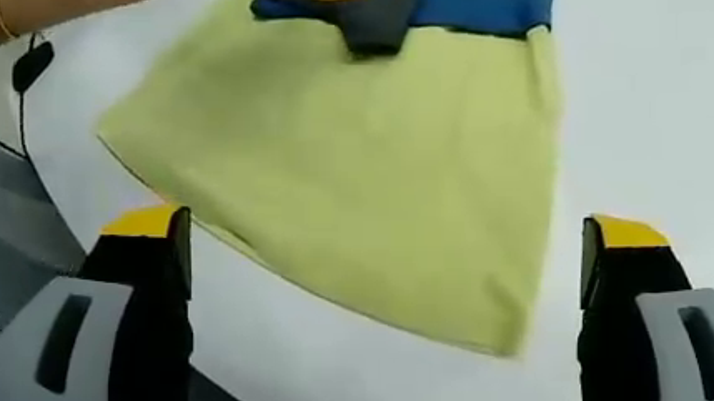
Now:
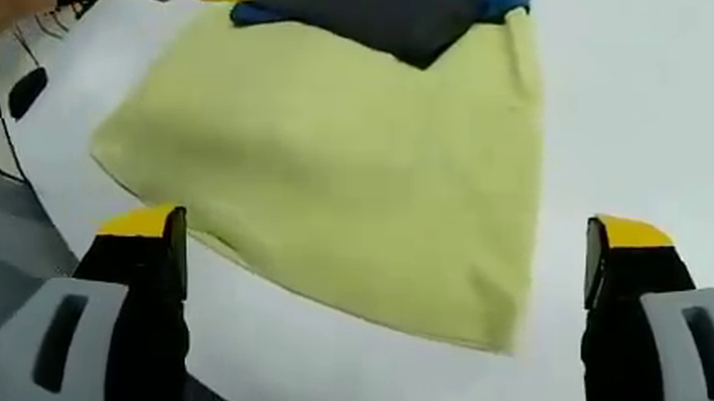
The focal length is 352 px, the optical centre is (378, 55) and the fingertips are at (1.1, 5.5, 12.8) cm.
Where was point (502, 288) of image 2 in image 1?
[510, 294]
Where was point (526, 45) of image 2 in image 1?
[547, 63]
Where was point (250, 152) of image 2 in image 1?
[265, 145]
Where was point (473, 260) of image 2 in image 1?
[483, 267]
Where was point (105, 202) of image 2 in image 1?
[110, 184]
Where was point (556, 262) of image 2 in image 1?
[562, 272]
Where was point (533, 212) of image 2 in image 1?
[545, 225]
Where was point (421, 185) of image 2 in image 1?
[435, 191]
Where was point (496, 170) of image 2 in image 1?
[511, 182]
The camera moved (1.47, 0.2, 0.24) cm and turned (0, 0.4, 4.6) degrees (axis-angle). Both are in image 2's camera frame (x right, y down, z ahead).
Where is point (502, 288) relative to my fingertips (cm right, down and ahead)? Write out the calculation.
Match in image 1: (510, 294)
Lens distortion: too large to triangulate
Depth ≈ 13.3 cm
Right of the camera ≈ 5.9 cm
Down from the camera ≈ 11.1 cm
From the fingertips = (right, down, depth) - fingertips = (5.9, 11.1, 13.3) - (1.1, 5.5, 12.8) = (4.8, 5.6, 0.5) cm
Would the fingertips close on that exact spot? no
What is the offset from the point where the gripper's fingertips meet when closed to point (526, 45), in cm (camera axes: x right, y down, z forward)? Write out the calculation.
Match in image 1: (547, 63)
Lens distortion: too large to triangulate
Depth ≈ 23.8 cm
Right of the camera ≈ 10.7 cm
Down from the camera ≈ -0.7 cm
From the fingertips = (right, down, depth) - fingertips = (10.7, -0.7, 23.8) - (1.1, 5.5, 12.8) = (9.6, -6.2, 11.0) cm
Would the fingertips close on that exact spot? no
